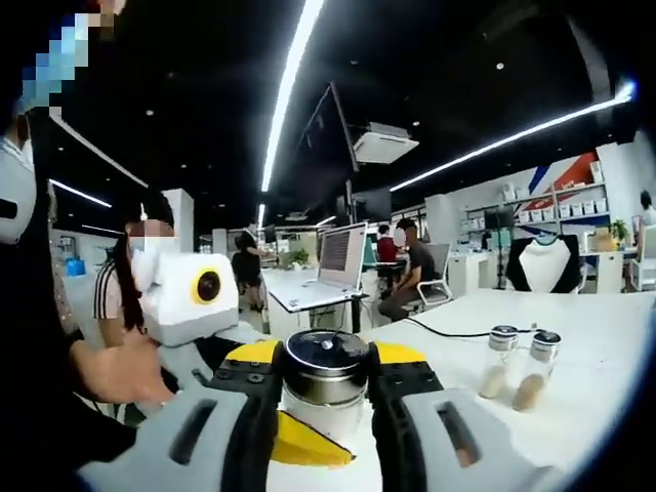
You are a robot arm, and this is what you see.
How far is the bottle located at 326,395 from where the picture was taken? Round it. 8 centimeters
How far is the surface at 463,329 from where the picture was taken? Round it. 54 centimeters
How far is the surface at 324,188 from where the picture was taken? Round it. 83 centimeters
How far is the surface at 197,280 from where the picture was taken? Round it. 13 centimeters
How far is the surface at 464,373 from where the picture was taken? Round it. 32 centimeters
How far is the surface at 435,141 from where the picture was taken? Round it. 330 centimeters
